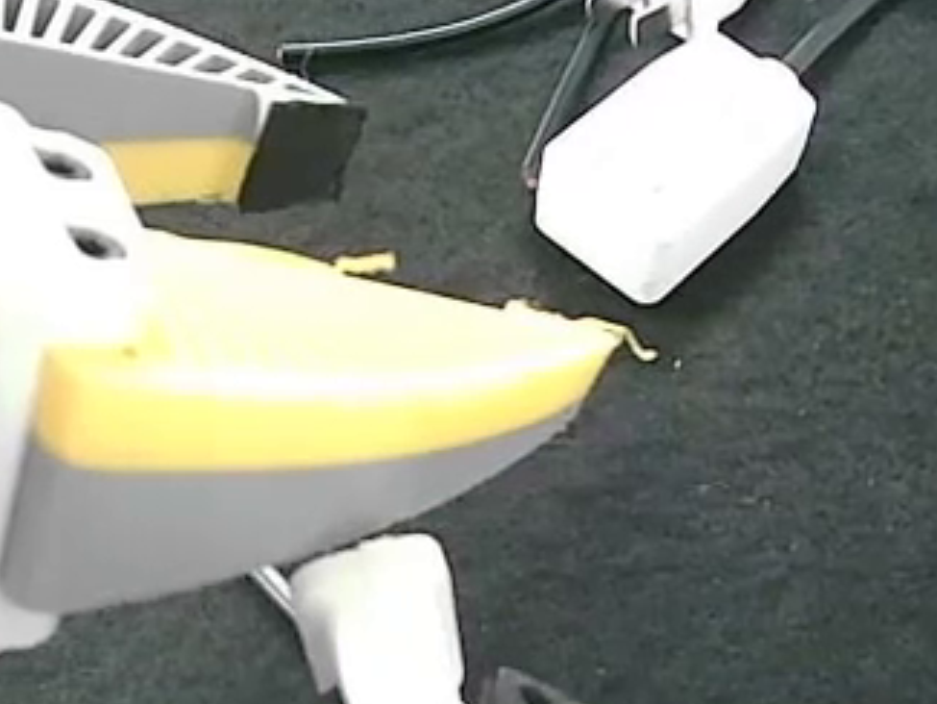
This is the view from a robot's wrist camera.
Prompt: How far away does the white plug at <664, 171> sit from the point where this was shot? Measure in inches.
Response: 8.8 in

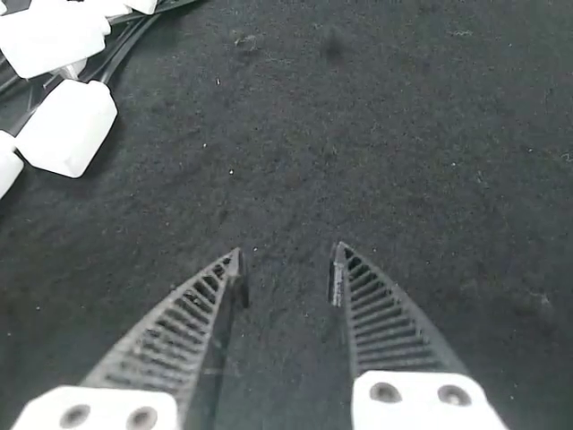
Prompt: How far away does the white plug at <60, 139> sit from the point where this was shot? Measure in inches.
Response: 7.7 in

